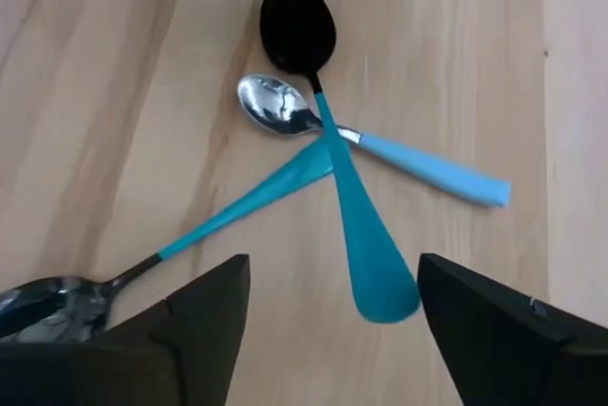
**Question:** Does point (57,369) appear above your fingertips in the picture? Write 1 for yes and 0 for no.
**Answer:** 0

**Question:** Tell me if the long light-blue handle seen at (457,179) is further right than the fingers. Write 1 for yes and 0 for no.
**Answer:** 1

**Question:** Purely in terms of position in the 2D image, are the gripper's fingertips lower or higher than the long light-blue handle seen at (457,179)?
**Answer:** lower

